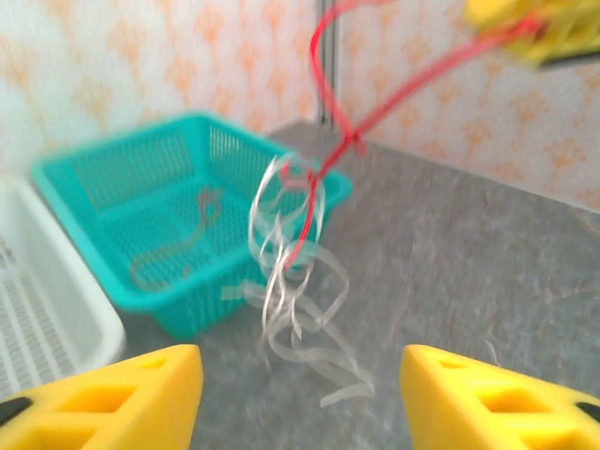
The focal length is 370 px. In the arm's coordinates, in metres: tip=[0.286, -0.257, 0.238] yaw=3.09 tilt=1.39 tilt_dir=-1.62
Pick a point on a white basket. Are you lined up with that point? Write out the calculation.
White basket: pixel (61, 328)
Where the gripper would land if it went straight down: below the picture
Gap right in the picture ≈ -0.256 m
Gap up in the picture ≈ 0.186 m
Picture right, in the arm's axes = (cos(yaw), sin(yaw)) = (cos(3.09), sin(3.09)) = (-0.999, 0.052)
Picture up, in the arm's axes = (-sin(yaw), cos(yaw)) = (-0.052, -0.999)
Move = gap right × picture right + gap up × picture up = -0.256 × (-0.999, 0.052) + 0.186 × (-0.052, -0.999) = (0.246, -0.199) m
New position = tip + move = (0.286, -0.257) + (0.246, -0.199) = (0.532, -0.456) m
Distance to move = √(0.246² + (-0.199)²) = 0.316 m
Lined up (within 0.02 m)? 0.316 ≥ 0.02, so no
